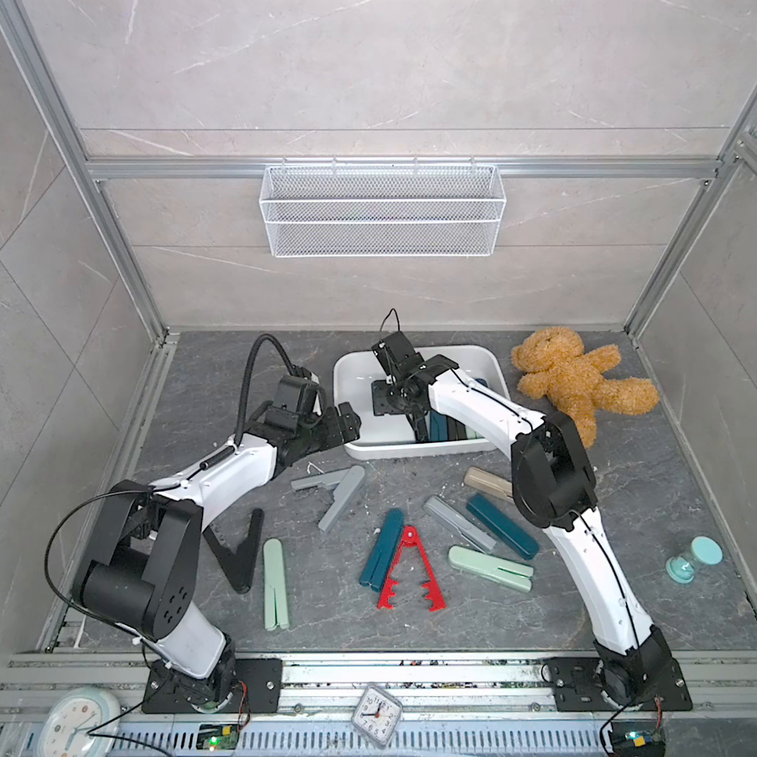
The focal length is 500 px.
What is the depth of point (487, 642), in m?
0.793
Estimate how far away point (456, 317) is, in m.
1.257
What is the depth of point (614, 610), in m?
0.644
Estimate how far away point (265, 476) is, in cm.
64.5
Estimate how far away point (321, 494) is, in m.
0.954
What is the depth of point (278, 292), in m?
1.180
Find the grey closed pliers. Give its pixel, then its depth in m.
(477, 536), 0.865 m
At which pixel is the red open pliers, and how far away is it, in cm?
(409, 538), 87.5 cm
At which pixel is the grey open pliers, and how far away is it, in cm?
(348, 480), 95.3 cm
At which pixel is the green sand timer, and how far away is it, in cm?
(703, 549), 79.3 cm
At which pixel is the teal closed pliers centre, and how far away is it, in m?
(384, 554), 0.858 m
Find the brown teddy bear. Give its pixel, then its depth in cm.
(556, 364), 107.0 cm
